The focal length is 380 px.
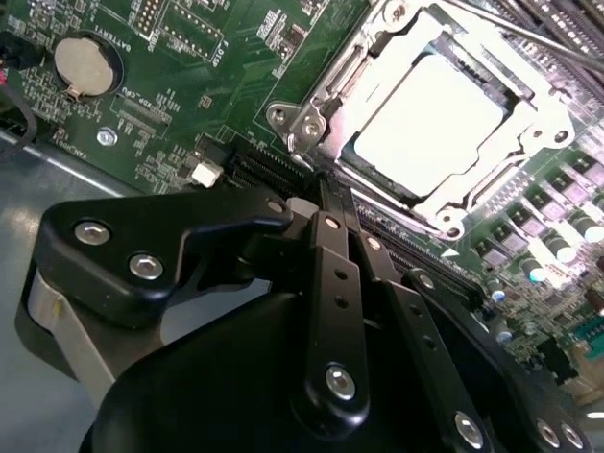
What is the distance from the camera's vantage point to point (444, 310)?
0.363ft

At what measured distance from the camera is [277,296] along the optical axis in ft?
0.295

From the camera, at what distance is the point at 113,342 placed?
0.069m

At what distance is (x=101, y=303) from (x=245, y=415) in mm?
34

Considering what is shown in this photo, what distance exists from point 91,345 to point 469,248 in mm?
163

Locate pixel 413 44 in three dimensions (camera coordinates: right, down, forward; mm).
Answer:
(37, -60, 124)

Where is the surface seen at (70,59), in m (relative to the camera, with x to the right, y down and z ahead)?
(-0.081, -0.059, 0.130)

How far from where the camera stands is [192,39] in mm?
131

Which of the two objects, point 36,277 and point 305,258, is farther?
point 305,258

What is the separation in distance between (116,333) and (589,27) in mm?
165

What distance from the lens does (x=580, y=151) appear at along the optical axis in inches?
5.97

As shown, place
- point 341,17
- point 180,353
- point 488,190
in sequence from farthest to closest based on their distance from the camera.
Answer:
point 488,190, point 341,17, point 180,353

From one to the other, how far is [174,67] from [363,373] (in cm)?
12.3

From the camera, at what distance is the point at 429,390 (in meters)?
0.072

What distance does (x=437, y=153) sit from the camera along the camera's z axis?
14.5 cm

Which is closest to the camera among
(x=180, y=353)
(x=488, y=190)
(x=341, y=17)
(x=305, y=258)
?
(x=180, y=353)

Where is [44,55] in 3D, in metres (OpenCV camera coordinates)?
(-0.093, -0.062, 0.135)

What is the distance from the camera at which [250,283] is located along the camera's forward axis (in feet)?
0.378

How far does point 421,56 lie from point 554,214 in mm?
91

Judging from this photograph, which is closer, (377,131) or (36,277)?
(36,277)

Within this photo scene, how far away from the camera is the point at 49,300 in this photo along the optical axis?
0.074 metres

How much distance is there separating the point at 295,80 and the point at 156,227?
0.082 meters

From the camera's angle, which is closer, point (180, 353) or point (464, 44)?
point (180, 353)
